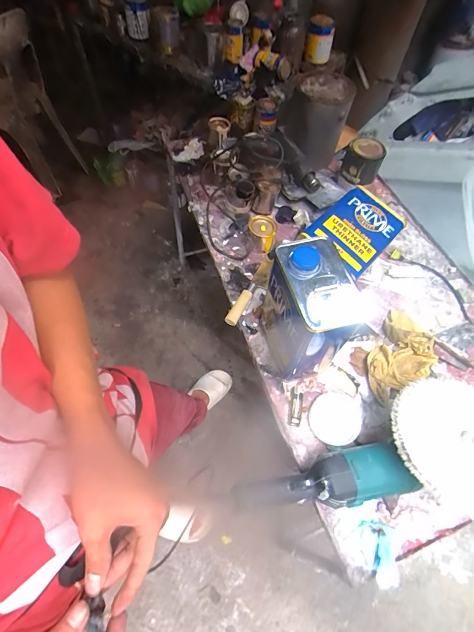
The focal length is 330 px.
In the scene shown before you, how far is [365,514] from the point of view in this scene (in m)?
0.565

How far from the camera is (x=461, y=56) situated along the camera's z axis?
134.9cm

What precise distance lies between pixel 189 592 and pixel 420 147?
1932mm

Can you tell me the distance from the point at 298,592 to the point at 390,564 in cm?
69.3

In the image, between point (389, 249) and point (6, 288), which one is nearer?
point (6, 288)

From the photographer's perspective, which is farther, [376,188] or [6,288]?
[376,188]

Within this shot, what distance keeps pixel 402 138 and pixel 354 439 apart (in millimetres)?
1504

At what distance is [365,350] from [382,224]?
0.313 meters

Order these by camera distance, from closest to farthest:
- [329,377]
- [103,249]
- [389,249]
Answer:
[329,377]
[389,249]
[103,249]

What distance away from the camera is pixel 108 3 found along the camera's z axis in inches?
57.90

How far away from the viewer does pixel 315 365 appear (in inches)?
27.27

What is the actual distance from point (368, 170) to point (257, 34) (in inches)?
38.57

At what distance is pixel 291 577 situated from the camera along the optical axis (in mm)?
1036

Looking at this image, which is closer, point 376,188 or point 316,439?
point 316,439

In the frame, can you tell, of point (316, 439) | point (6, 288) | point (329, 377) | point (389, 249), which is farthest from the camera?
point (389, 249)

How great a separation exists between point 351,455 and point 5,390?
0.496 meters

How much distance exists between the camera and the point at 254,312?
0.770m

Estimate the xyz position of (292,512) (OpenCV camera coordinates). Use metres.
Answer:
(0.187, 0.661, 1.098)

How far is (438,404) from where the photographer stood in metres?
0.536

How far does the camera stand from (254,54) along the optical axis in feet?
4.468

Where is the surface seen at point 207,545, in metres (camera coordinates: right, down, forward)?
(-0.099, 0.774, 1.099)

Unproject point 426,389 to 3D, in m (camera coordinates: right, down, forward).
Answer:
(0.319, 0.123, 0.548)

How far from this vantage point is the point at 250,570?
3.490 ft
